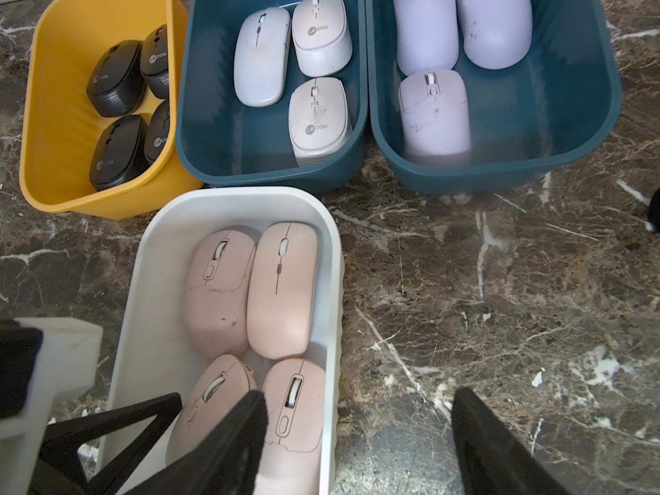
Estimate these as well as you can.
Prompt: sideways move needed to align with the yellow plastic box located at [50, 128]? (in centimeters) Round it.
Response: 32 cm to the left

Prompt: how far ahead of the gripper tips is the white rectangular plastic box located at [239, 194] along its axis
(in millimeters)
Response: approx. 149 mm

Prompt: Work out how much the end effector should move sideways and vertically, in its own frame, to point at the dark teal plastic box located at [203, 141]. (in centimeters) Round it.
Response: 15 cm to the left; 5 cm up

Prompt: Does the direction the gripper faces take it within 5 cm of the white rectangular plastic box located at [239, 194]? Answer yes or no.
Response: no

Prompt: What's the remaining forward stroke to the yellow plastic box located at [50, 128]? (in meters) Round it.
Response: approx. 0.24 m

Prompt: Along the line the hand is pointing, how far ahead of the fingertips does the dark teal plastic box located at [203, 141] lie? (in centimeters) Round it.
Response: approx. 21 cm

